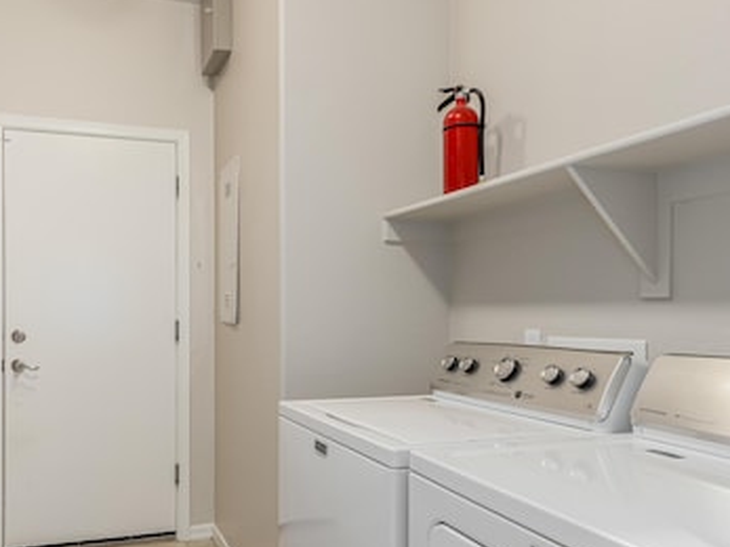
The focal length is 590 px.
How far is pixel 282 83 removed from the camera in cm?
196

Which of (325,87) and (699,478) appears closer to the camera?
(699,478)

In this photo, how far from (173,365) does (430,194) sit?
5.07 ft

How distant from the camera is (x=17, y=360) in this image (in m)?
2.54

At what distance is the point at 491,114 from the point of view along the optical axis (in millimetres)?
2062

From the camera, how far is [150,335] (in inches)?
111

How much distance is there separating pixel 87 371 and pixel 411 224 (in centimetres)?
171

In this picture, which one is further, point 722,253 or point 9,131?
point 9,131

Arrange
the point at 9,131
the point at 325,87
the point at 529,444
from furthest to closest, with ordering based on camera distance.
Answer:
the point at 9,131
the point at 325,87
the point at 529,444

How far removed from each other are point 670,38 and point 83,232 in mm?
2396

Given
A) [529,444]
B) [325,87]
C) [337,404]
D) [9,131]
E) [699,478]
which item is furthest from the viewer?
[9,131]

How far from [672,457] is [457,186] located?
1.00 m

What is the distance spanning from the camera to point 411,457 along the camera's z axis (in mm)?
1071

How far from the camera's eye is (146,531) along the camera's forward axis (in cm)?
274

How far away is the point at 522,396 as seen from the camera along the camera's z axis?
1.52 meters

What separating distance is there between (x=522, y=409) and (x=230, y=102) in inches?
75.3

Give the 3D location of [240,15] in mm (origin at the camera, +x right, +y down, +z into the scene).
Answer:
(-538, -1089, 2517)

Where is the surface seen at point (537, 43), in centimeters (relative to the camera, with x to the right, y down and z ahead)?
(49, -67, 188)

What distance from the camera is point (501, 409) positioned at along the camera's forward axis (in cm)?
157

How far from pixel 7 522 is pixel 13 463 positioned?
273 millimetres

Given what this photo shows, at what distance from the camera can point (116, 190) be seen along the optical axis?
9.12 feet

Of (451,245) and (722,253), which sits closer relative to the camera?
(722,253)

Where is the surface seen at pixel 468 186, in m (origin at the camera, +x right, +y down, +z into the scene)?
(0.30, -0.26, 1.88)
